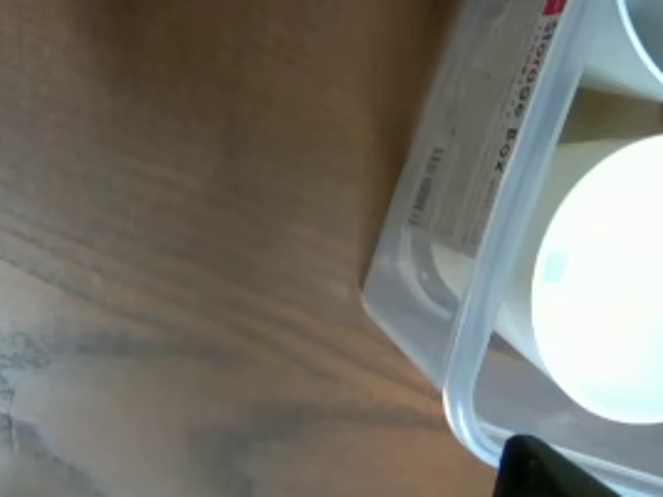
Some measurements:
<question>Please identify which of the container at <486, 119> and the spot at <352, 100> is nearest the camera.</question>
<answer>The nearer one is the container at <486, 119>.</answer>
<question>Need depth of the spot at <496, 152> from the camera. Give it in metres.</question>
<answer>Its depth is about 0.222 m.</answer>
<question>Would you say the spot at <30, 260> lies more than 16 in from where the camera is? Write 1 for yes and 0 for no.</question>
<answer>0</answer>
